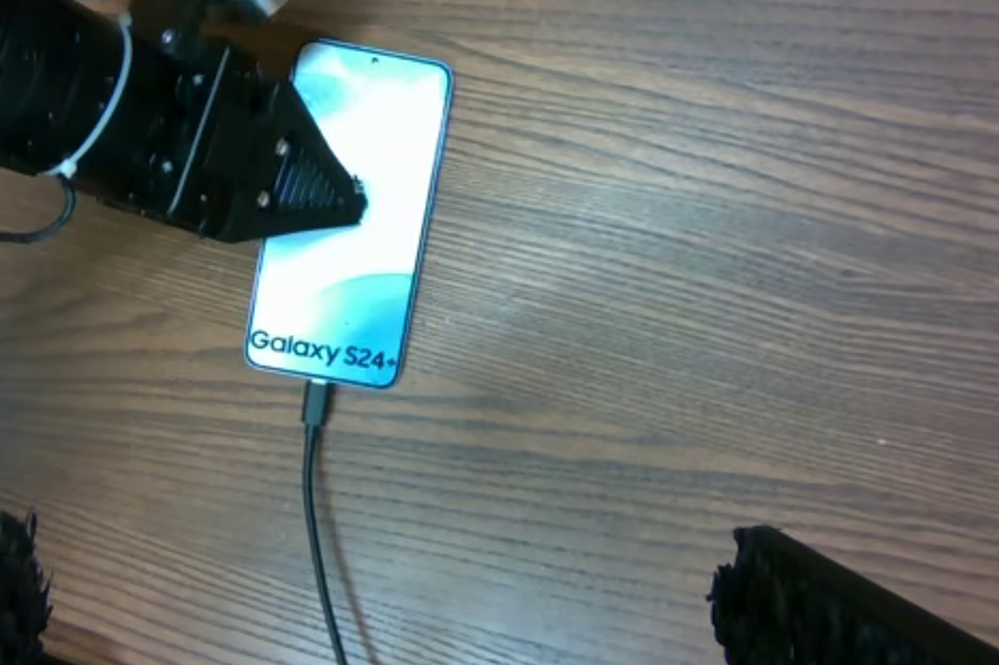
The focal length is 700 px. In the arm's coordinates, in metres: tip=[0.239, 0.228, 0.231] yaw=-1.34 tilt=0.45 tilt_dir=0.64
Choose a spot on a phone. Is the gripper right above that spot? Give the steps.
Phone: pixel (334, 287)
Where the gripper would land: (496, 370)
Gap right in the picture ≈ -0.079 m
Gap up in the picture ≈ 0.039 m
Picture right, in the arm's axes = (cos(yaw), sin(yaw)) = (cos(-1.34), sin(-1.34)) = (0.229, -0.973)
Picture up, in the arm's axes = (-sin(yaw), cos(yaw)) = (0.973, 0.229)
Move = gap right × picture right + gap up × picture up = -0.079 × (0.229, -0.973) + 0.039 × (0.973, 0.229) = (0.020, 0.086) m
Goal = tip + move = (0.239, 0.228) + (0.020, 0.086) = (0.259, 0.314) m
Distance to move = √(0.020² + 0.086²) = 0.088 m
Lined up (within 0.02 m)? 0.088 ≥ 0.02, so no
